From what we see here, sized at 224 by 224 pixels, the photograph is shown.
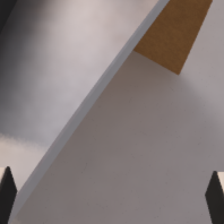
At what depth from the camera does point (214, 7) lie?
130.6 centimetres

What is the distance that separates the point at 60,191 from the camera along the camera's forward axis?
998 mm

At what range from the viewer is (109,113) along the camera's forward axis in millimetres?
1104

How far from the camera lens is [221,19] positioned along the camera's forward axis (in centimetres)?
127.9

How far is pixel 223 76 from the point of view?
3.834ft

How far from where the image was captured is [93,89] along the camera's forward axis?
0.238 m

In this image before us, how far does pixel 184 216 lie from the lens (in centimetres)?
96.8

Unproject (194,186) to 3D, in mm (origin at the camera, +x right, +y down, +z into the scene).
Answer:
(305, 274, 1008)

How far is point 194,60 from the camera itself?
1.193 meters

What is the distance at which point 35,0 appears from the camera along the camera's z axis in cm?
27.2
